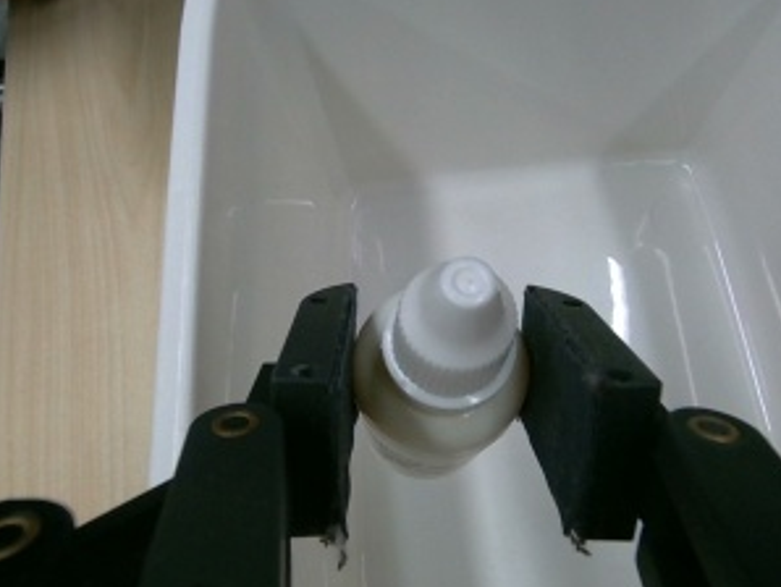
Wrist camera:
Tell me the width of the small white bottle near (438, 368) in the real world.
1.2 in.

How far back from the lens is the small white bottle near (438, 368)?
3.2 in.

